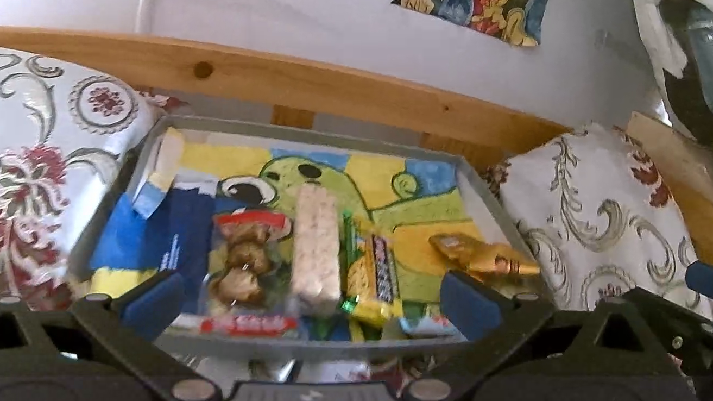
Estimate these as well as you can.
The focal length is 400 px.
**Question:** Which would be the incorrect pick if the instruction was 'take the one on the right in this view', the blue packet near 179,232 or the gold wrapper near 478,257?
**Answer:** The blue packet.

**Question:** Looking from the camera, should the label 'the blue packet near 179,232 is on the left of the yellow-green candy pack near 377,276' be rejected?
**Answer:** No.

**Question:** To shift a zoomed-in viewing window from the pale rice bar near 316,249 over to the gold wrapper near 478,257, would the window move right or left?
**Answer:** Right.

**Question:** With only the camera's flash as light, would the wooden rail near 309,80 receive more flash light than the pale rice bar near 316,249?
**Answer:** No.

